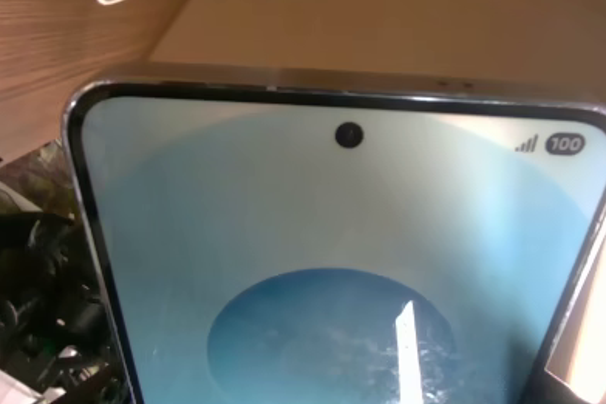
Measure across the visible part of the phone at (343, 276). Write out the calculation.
Real size ≈ 7.1 cm
Edge pixels: (101, 276), (583, 276)
Size in the image = 583 - 101 = 482 px
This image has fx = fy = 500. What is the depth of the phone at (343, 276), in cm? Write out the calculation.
Depth = focal length * real size / size in the image = 500 * 7.1 / 482 = 7.4 cm
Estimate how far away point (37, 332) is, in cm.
45.2
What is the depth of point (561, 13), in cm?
84.1
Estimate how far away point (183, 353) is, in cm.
8.2
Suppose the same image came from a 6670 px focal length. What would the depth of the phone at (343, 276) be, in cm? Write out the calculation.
Depth = focal length * real size / size in the image = 6670 * 7.1 / 482 = 98.3 cm
